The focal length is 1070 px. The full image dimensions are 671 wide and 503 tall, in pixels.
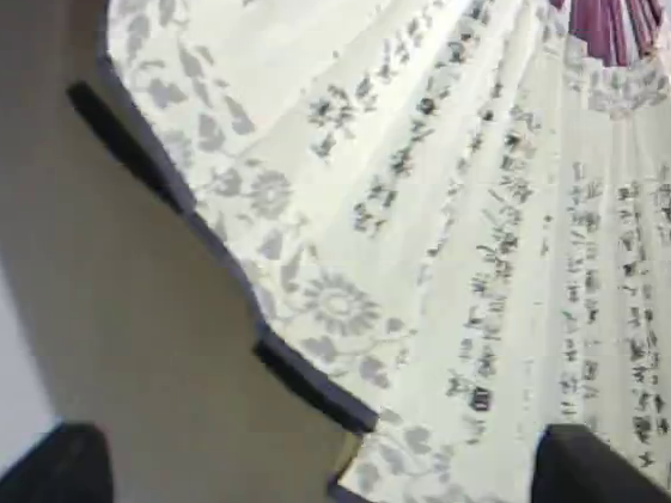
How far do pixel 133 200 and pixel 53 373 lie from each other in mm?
42

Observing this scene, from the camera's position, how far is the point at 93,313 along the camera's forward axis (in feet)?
0.76

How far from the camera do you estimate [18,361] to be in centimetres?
21.4

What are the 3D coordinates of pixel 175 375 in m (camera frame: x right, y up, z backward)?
(-0.039, -0.030, -0.261)

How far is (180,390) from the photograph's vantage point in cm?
26.3

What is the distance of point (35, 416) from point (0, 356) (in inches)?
0.67

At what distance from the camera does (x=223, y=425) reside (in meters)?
0.28

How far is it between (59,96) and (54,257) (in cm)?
3.3

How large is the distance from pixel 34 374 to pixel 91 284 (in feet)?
0.08

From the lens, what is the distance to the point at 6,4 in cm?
20.1

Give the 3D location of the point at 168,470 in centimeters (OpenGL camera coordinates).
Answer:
(-4.1, -5.3, -26.2)

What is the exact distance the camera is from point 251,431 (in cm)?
29.4

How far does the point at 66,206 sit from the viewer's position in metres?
0.22

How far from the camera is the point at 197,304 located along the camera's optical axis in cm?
26.6

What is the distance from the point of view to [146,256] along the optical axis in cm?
24.6

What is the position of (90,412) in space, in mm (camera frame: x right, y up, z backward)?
(-54, -35, -235)
